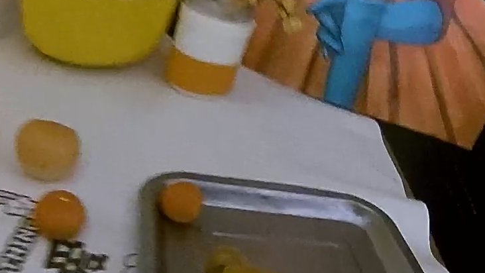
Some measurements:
Q1. In standard image coordinates, is the x value of the tan round fruit located at 48,149 greater than half the image width?
A1. no

Q2. To widen the gap between the white-and-orange cup located at 207,50 and the tan round fruit located at 48,149, which way in the picture should the white-and-orange cup located at 207,50 be slid, left or right?
A2. right

Q3. If only a small saucer is free to put one down on, which would fit on it more easily, the white-and-orange cup located at 207,50 or the small orange located at 179,202?
A3. the small orange

Q4. Turning the picture 90 degrees anticlockwise into portrait, which half would hold the yellow bowl located at 97,25, the top or bottom?
A4. bottom

